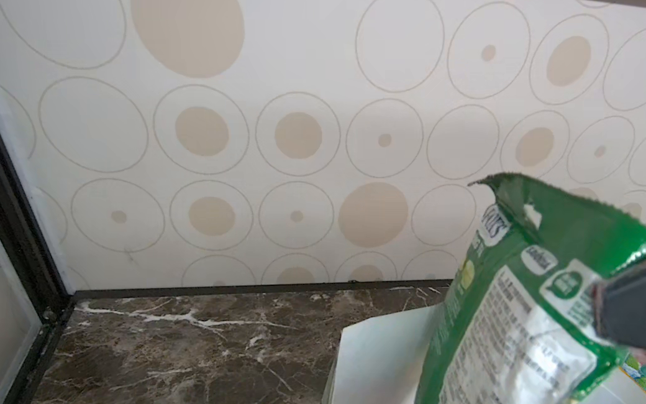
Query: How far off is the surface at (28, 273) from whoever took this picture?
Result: About 22.4 in
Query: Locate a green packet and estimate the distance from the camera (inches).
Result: (499, 384), 5.1 in
